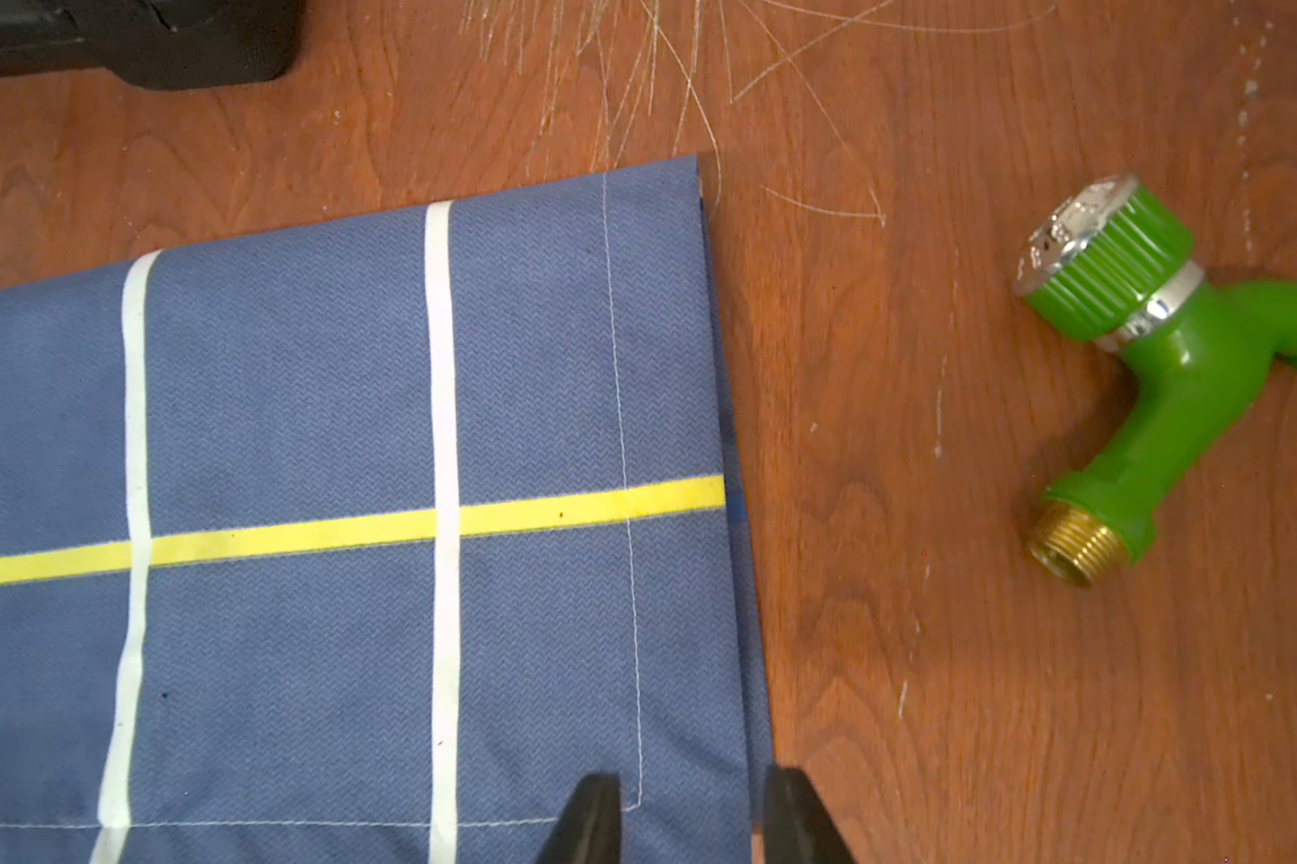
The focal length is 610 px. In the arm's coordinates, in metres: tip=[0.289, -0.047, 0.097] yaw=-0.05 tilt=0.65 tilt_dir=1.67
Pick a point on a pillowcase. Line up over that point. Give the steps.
Pillowcase: at (683, 833)
Spot straight below the gripper: (738, 706)
Error right in the image ≈ -0.015 m
Error up in the image ≈ -0.033 m
Image right, in the arm's axes = (cos(yaw), sin(yaw)) = (cos(-0.05), sin(-0.05)) = (0.999, -0.050)
Image up, in the arm's axes = (-sin(yaw), cos(yaw)) = (0.050, 0.999)
Move = error right × image right + error up × image up = -0.015 × (0.999, -0.050) + (-0.033) × (0.050, 0.999) = (-0.017, -0.032) m
Target = tip + move = (0.289, -0.047) + (-0.017, -0.032) = (0.272, -0.079) m
Distance to move = √((-0.017)² + (-0.032)²) = 0.036 m
Lined up already (within 0.02 m)? 0.036 ≥ 0.02, so no
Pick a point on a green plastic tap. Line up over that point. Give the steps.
Green plastic tap: at (1171, 374)
Spot straight below the gripper: (738, 706)
Error right in the image ≈ 0.117 m
Error up in the image ≈ 0.086 m
Image right, in the arm's axes = (cos(yaw), sin(yaw)) = (cos(-0.05), sin(-0.05)) = (0.999, -0.050)
Image up, in the arm's axes = (-sin(yaw), cos(yaw)) = (0.050, 0.999)
Move = error right × image right + error up × image up = 0.117 × (0.999, -0.050) + 0.086 × (0.050, 0.999) = (0.121, 0.080) m
Target = tip + move = (0.289, -0.047) + (0.121, 0.080) = (0.410, 0.033) m
Distance to move = √(0.121² + 0.080²) = 0.145 m
Lined up already (within 0.02 m)? 0.145 ≥ 0.02, so no
